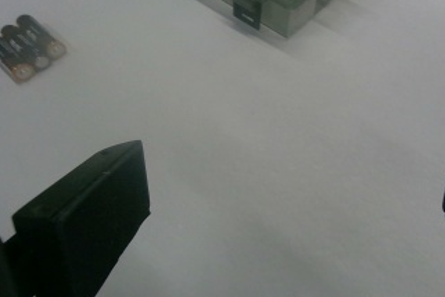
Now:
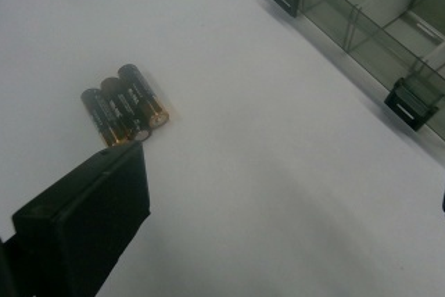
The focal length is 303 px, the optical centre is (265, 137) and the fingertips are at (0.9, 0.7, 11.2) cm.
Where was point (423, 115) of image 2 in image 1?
[255, 12]
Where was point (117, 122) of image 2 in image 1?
[17, 53]
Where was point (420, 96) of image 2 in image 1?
out of view
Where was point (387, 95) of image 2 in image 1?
[232, 9]
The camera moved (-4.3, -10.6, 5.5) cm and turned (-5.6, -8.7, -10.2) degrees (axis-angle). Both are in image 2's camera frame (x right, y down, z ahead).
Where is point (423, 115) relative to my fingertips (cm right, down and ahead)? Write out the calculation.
Match in image 1: (255, 12)
Lens distortion: small
Without the rotation = (255, 12) rotated by (5.6, 8.7, 10.2) degrees = (328, -22)
Shift in y = -22 - 115 = -137 px
Pixels from centre = -22 - 137 = -159 px
Depth = (focal length × move down - pixels from centre × move ahead) / shift = (303 × (-10.6) - (-159) × 5.5) / (-137) = (-3211.8 - (-874.5)) / (-137) = -2337.3 / (-137) = 17.1 cm
Right of the camera = (x - centre x) × depth / focal length = (423 - 265) × 17.1 / 303 = 8.9 cm
Down from the camera = (y - centre y) × depth / focal length = (115 - 137) × 17.1 / 303 = -1.2 cm
Offset = (right, down, depth) - fingertips = (8.9, -1.2, 17.1) - (0.9, 0.7, 11.2) = (8.0, -1.9, 5.9) cm
Between the fingers? no
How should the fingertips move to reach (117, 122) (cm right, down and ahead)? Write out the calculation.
Match in image 1: (17, 53)
Lens distortion: small
Without the rotation = (17, 53) rotated by (5.6, 8.7, 10.2) degrees = (98, -6)
Shift in y = -6 - 122 = -128 px
Pixels from centre = -6 - 137 = -143 px
Depth = (focal length × move down - pixels from centre × move ahead) / shift = (303 × (-10.6) - (-143) × 5.5) / (-128) = (-3211.8 - (-786.5)) / (-128) = -2425.3 / (-128) = 18.9 cm
Right of the camera = (x - centre x) × depth / focal length = (117 - 265) × 18.9 / 303 = -9.2 cm
Down from the camera = (y - centre y) × depth / focal length = (122 - 137) × 18.9 / 303 = -0.9 cm
Offset = (right, down, depth) - fingertips = (-9.2, -0.9, 18.9) - (0.9, 0.7, 11.2) = (-10.1, -1.6, 7.7) cm
Between the fingers? no
